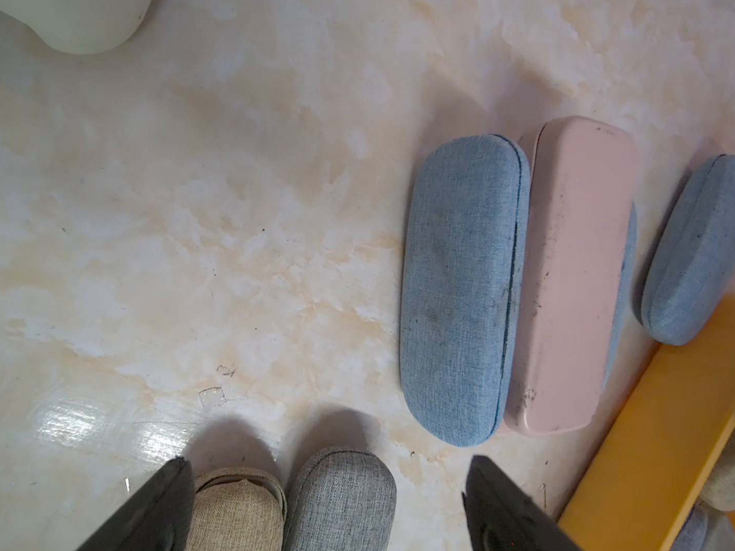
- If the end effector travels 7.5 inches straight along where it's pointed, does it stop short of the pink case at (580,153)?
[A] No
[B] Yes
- [A]
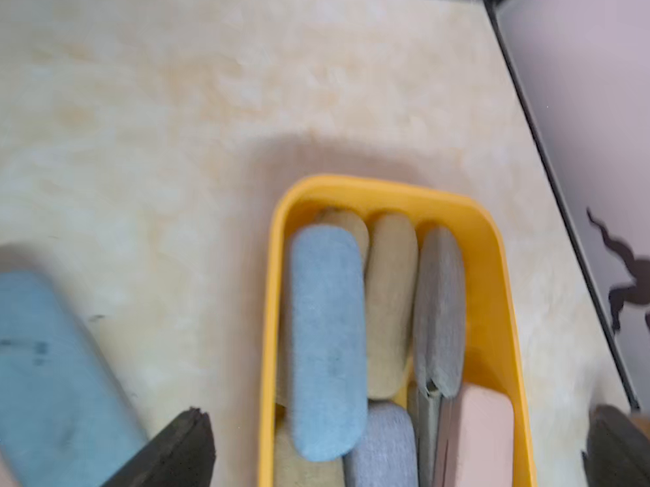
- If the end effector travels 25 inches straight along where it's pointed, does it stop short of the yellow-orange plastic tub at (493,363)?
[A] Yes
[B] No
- [B]
